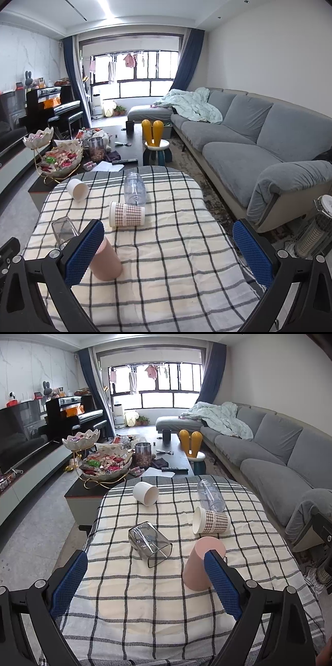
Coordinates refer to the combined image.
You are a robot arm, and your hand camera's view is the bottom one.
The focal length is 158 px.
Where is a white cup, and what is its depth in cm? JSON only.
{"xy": [146, 493], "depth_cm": 47.4}
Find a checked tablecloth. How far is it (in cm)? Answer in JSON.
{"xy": [137, 606], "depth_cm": 27.1}
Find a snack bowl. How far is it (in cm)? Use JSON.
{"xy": [106, 464], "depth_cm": 78.5}
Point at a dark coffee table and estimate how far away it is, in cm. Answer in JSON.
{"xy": [173, 454], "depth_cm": 111.9}
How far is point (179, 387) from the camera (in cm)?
351.6
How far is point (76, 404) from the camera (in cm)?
230.9
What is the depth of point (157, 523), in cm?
45.2
